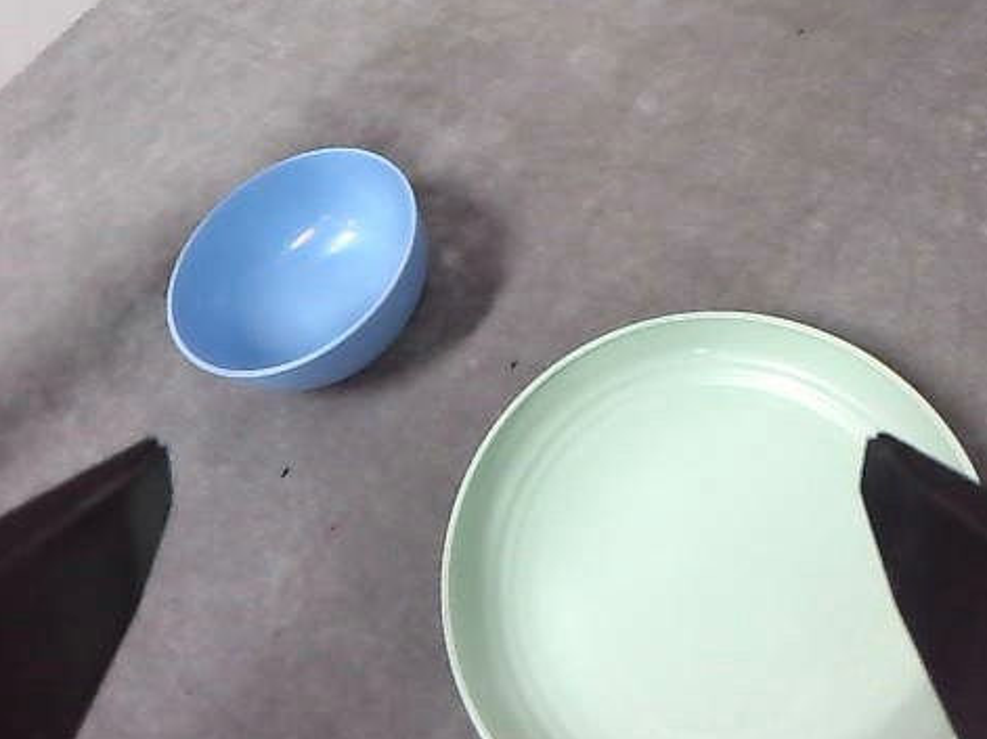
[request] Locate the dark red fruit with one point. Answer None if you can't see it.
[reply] None
[request] Left or right: where is the bowl located at <294, 271> relative to the jaws? Answer None if you can't see it.
[reply] left
